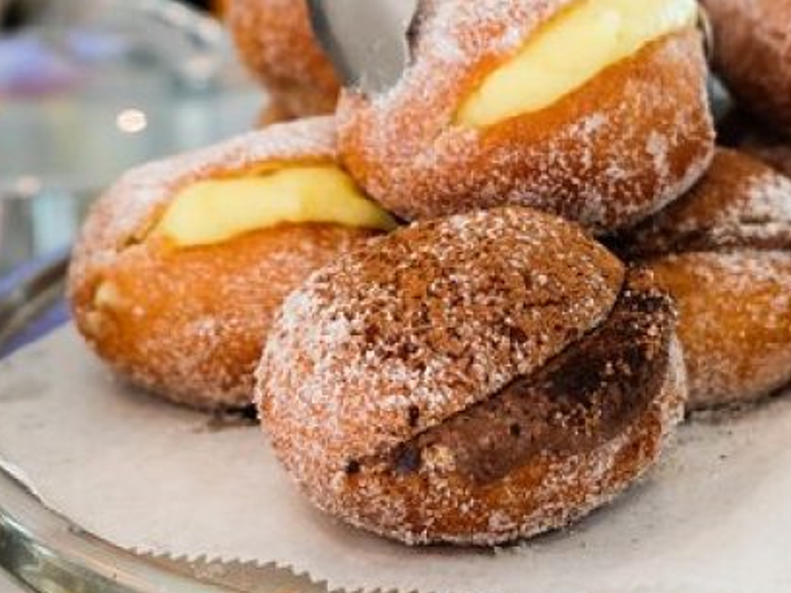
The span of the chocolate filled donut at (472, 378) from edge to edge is 7.5 cm.
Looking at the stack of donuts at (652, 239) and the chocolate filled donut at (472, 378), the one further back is the stack of donuts.
